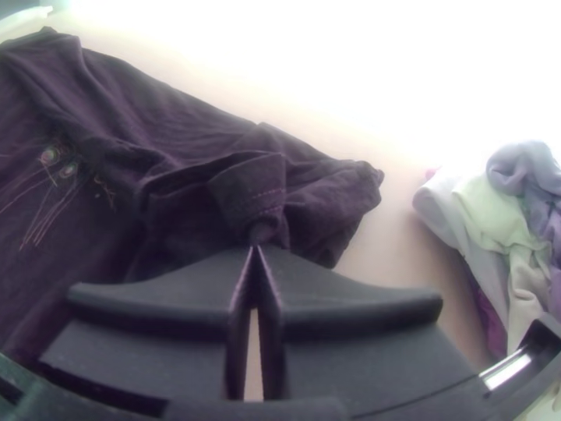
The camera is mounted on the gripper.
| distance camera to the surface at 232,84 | 308 millimeters |
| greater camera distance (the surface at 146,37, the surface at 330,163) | the surface at 146,37 |
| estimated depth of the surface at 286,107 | 304 millimeters |
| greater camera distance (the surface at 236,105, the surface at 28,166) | the surface at 236,105 |
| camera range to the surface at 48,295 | 117 millimeters |
